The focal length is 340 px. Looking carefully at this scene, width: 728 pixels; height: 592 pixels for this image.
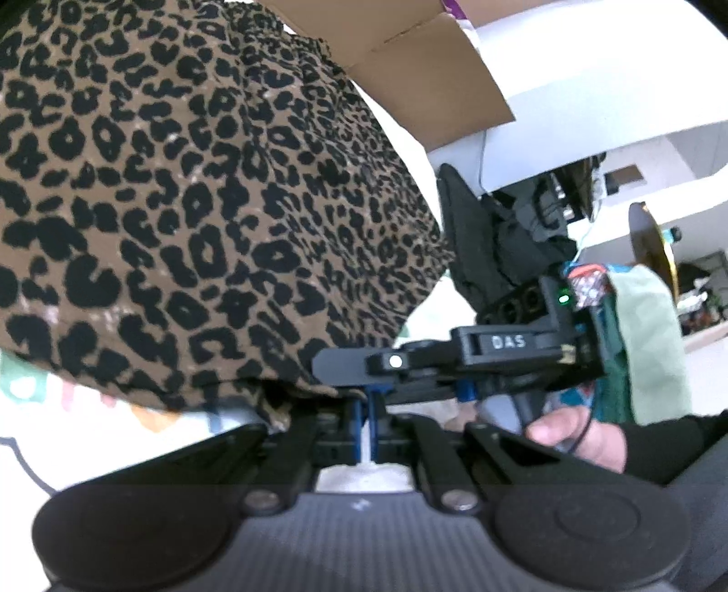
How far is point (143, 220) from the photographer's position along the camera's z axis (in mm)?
129

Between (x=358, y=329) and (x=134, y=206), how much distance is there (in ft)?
0.547

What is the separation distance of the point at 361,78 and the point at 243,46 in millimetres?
268

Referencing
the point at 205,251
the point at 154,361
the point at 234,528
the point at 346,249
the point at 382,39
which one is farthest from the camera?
the point at 382,39

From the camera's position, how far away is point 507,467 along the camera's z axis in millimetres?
65

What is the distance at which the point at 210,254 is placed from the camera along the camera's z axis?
15.7cm

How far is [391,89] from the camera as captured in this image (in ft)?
1.422

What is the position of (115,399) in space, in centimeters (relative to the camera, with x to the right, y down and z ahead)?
(-9.4, 3.2, 10.1)

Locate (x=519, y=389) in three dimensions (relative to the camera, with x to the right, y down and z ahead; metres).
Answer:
(0.110, 0.050, 0.210)

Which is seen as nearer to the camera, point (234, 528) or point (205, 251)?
point (234, 528)

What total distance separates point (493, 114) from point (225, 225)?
482mm

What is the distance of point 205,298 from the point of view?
0.149 meters

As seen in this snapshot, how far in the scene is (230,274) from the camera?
16.3 centimetres

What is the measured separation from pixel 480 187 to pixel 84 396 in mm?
679

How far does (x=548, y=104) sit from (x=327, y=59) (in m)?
0.374

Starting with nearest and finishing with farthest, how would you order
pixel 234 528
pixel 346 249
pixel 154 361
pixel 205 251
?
pixel 234 528 < pixel 154 361 < pixel 205 251 < pixel 346 249

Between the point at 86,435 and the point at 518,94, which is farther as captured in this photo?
the point at 518,94

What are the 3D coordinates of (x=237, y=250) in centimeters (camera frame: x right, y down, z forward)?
(-6.6, -3.6, 17.0)

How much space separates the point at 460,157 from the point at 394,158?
23.0cm

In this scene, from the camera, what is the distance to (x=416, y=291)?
33.6 cm

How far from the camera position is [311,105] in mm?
268

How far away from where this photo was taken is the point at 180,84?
15.0 centimetres
